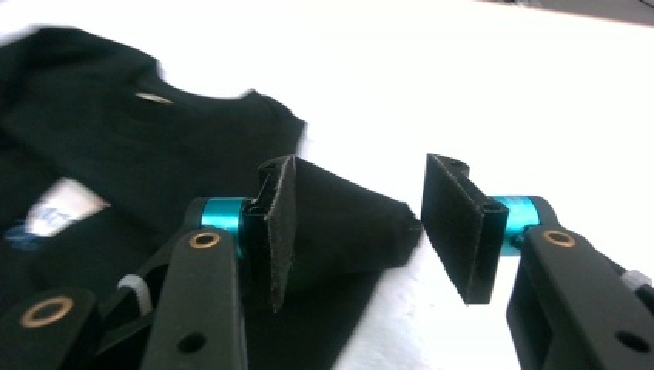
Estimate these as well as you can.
Need to know the nearer one: the point at x=602, y=48 or the T-shirt at x=116, y=154. -> The nearer one is the T-shirt at x=116, y=154.
Estimate depth: the point at x=184, y=142. [centimeters] -> I'd estimate 22.2 cm.
Say how far the point at x=361, y=332 is from the T-shirt at x=116, y=154. [centimeters] -> Somewhere around 19.1 cm.
I wonder if the point at x=560, y=218 is further away from the camera than the point at x=552, y=71. (Y/N) -> N
Give me the range from the camera to the point at x=125, y=265. [centimeters] -> Roughly 16.8 cm.
